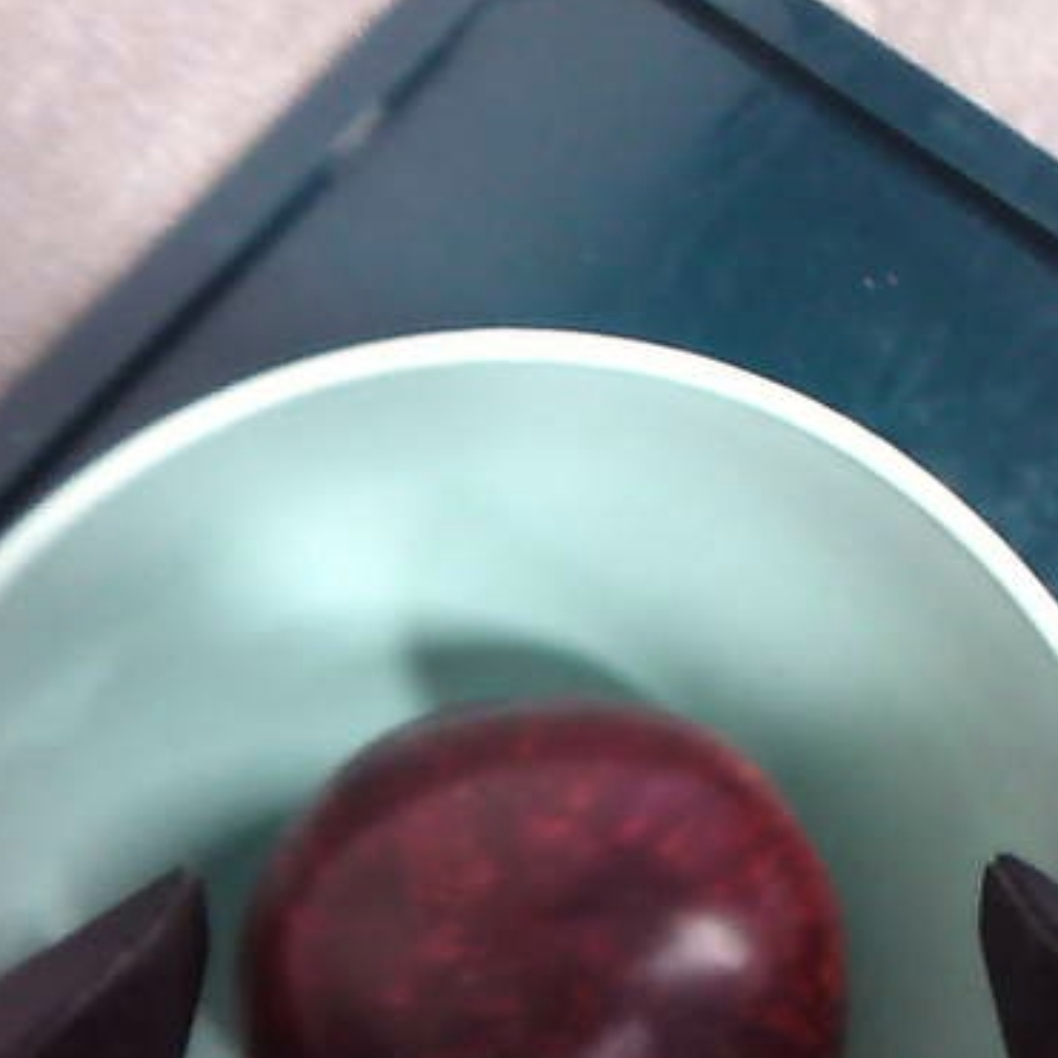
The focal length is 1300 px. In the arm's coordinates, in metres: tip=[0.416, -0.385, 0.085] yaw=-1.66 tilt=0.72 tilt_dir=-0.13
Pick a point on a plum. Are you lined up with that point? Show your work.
Plum: at (553, 999)
Spot straight below the gripper: (609, 899)
Gap right in the image ≈ -0.005 m
Gap up in the image ≈ -0.010 m
Image right, in the arm's axes = (cos(yaw), sin(yaw)) = (cos(-1.66), sin(-1.66)) = (-0.089, -0.996)
Image up, in the arm's axes = (-sin(yaw), cos(yaw)) = (0.996, -0.089)
Move = gap right · image right + gap up · image up = -0.005 · (-0.089, -0.996) + (-0.010) · (0.996, -0.089) = (-0.010, 0.006) m
Goal = tip + move = (0.416, -0.385) + (-0.010, 0.006) = (0.406, -0.379) m
Length of the move = √((-0.010)² + 0.006²) = 0.012 m
Lined up (within 0.02 m)? 0.012 < 0.02, so yes
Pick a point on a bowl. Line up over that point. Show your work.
Bowl: at (95, 676)
Spot straight below the gripper: (609, 899)
Gap right in the image ≈ -0.052 m
Gap up in the image ≈ 0.022 m
Image right, in the arm's axes = (cos(yaw), sin(yaw)) = (cos(-1.66), sin(-1.66)) = (-0.089, -0.996)
Image up, in the arm's axes = (-sin(yaw), cos(yaw)) = (0.996, -0.089)
Move = gap right · image right + gap up · image up = -0.052 · (-0.089, -0.996) + 0.022 · (0.996, -0.089) = (0.027, 0.050) m
Goal = tip + move = (0.416, -0.385) + (0.027, 0.050) = (0.443, -0.335) m
Length of the move = √(0.027² + 0.050²) = 0.057 m
Lined up to begin with (within 0.02 m)? 0.057 ≥ 0.02, so no
